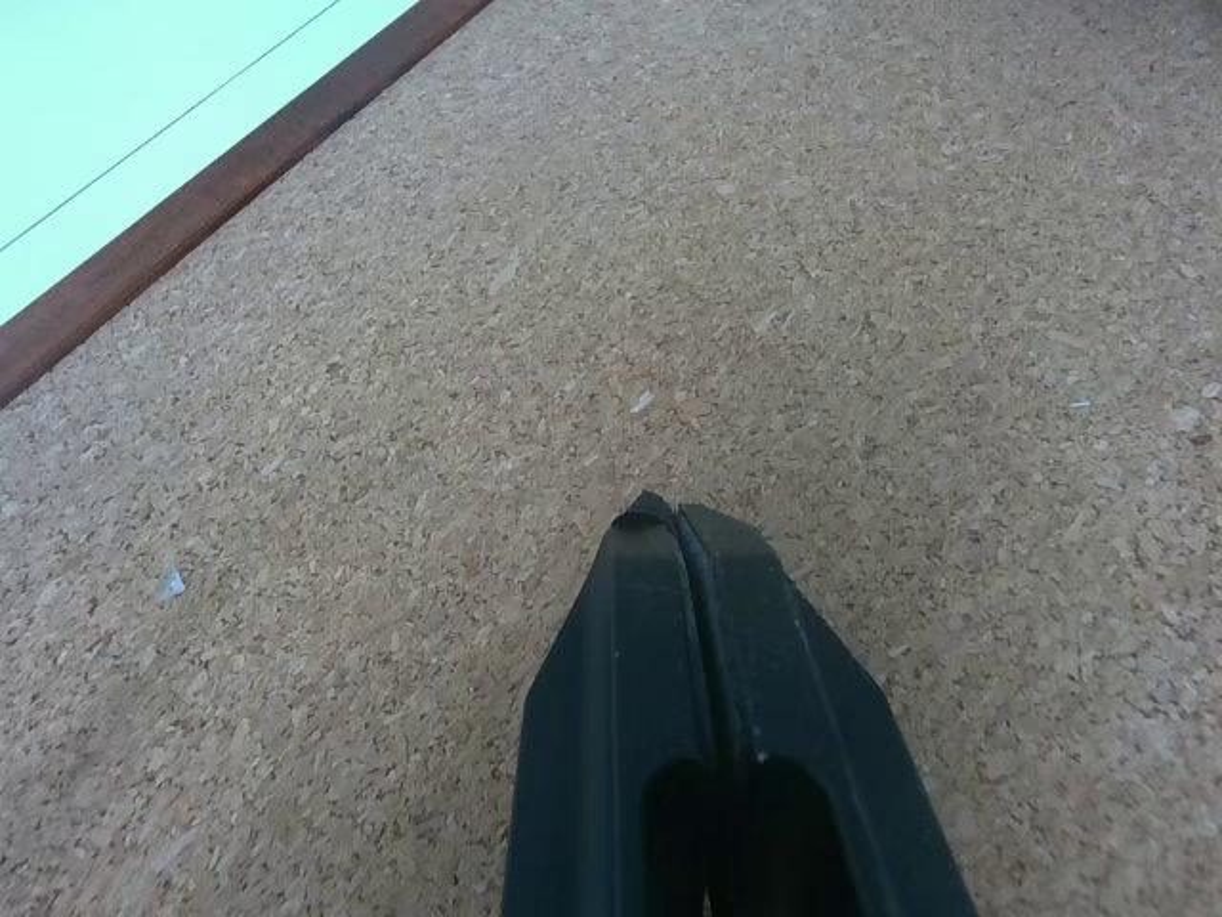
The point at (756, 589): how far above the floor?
Measured up from the floor, the point at (756, 589) is at 2.2 cm.
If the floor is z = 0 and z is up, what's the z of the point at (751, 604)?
Relative to the floor, the height of the point at (751, 604) is 2.4 cm.
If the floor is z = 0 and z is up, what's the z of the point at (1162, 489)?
The point at (1162, 489) is 0.0 cm above the floor.
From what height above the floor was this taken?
The lens's height over the floor is 9.5 cm.
